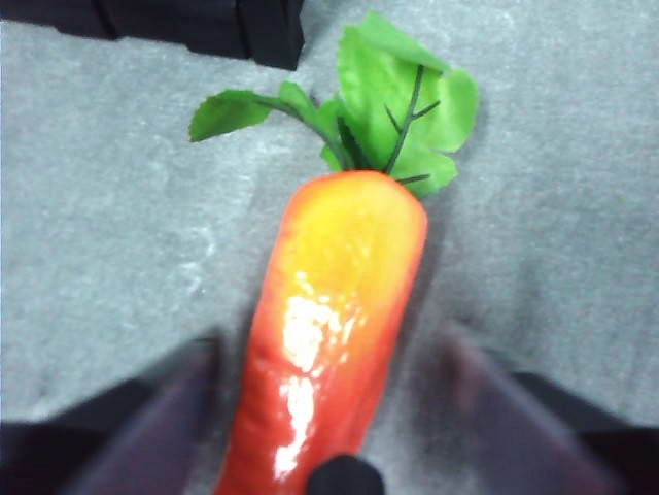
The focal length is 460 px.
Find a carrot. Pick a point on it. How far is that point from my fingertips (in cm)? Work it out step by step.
Where the fingertips would meet: pixel (337, 335), depth ≈ 13.4 cm
Carrot: pixel (348, 246), depth ≈ 10.8 cm
Forward = object depth − fingertip depth = 10.8 − 13.4 = -2.6 cm
Right of the fingertips ≈ 0.3 cm
Down from the fingertips ≈ -2.6 cm
Straight-line distance = √(forward² + right² + down²) = √((-2.6)² + 0.3² + (-2.6)²) = 3.7 cm
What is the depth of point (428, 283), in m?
0.143
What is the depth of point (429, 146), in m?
0.131
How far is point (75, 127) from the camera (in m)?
0.171
